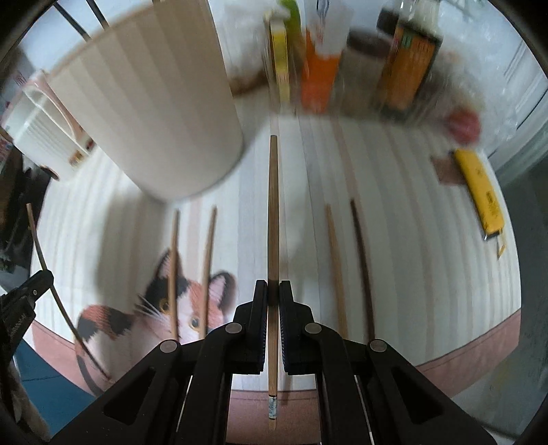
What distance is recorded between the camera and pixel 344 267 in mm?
196

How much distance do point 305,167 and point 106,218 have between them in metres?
0.284

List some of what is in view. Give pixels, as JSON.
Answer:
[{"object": "orange bottle", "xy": [409, 68]}, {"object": "yellow utility knife", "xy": [481, 193]}]

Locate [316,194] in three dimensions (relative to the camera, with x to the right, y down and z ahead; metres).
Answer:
(0.044, -0.041, 0.221)

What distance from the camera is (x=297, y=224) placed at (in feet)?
0.695

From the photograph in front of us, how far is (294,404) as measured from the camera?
15.7 centimetres

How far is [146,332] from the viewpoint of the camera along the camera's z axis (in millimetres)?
182

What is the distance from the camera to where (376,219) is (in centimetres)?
20.9

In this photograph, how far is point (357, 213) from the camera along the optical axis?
212 mm

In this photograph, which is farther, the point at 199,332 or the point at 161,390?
the point at 199,332

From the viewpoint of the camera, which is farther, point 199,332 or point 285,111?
point 285,111

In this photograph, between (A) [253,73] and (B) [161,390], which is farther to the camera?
(A) [253,73]

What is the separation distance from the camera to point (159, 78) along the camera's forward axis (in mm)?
92

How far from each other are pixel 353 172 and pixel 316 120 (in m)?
0.095

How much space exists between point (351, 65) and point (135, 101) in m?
0.229

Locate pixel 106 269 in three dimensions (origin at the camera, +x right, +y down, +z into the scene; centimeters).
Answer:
(-22.1, 4.8, 20.8)

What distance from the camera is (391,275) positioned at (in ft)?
0.624

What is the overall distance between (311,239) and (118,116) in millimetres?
198
